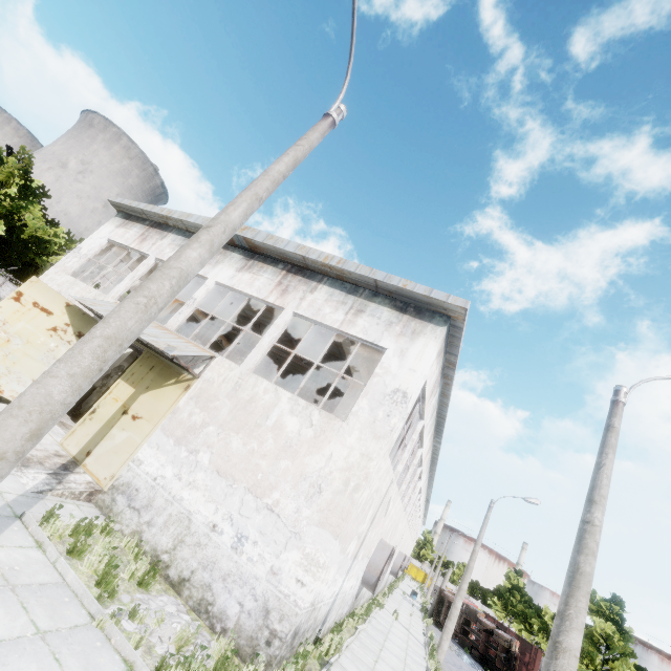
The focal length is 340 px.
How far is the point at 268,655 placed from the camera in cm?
691

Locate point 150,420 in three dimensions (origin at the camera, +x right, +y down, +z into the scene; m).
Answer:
(-5.86, 2.70, 10.62)

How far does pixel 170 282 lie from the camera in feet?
13.7

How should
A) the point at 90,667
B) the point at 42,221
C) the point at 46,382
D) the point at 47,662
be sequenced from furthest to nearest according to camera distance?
the point at 42,221 → the point at 90,667 → the point at 47,662 → the point at 46,382

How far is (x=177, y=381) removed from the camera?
11273 mm

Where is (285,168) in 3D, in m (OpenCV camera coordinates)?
(-0.78, -2.60, 5.22)

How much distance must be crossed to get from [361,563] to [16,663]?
10.6m

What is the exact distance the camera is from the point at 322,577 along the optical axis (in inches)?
308

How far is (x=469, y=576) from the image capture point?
19500mm

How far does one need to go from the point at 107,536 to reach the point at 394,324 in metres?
9.19

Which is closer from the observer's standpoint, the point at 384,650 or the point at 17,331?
the point at 17,331

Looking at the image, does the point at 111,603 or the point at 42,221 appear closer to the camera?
the point at 111,603

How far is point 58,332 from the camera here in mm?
12703

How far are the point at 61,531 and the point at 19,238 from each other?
21229 mm

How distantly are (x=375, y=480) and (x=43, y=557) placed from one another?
720 cm

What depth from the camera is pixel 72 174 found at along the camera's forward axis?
2825 inches

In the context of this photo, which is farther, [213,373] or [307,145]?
[213,373]

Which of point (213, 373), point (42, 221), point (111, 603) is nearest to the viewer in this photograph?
point (111, 603)

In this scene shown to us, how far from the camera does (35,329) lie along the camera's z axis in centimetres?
1233

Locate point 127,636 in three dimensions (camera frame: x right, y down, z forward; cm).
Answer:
(-349, 506, 563)

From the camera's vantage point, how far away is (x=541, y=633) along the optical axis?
109ft

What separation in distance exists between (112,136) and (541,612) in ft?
376

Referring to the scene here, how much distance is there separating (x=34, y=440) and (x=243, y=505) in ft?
20.3
